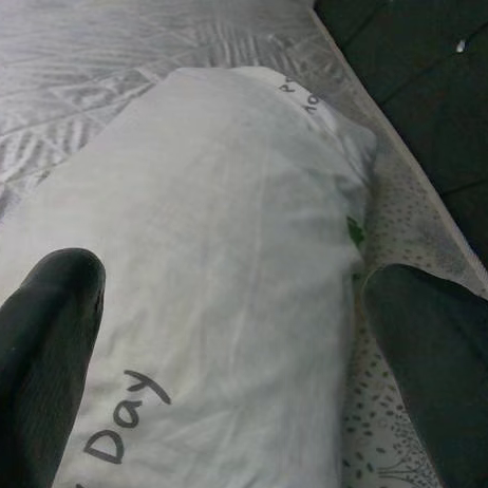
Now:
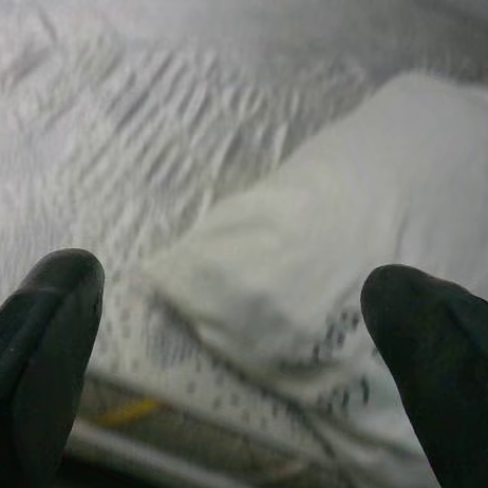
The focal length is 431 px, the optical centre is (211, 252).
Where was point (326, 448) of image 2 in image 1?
out of view
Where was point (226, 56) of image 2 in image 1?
out of view
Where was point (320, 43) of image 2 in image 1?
[108, 61]
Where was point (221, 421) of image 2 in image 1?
out of view
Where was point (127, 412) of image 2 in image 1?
out of view
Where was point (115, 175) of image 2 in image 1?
out of view
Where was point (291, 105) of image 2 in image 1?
[72, 137]
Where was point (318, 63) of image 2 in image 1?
[106, 83]
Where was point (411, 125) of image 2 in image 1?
[146, 134]
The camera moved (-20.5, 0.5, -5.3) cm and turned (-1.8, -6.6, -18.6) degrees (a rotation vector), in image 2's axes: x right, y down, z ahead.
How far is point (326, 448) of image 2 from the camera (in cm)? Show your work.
In image 1: out of view, so can't triangulate
Depth by eye ≈ 40.0 cm
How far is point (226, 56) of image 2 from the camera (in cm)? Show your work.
In image 1: out of view, so can't triangulate
Depth by eye ≈ 76.2 cm
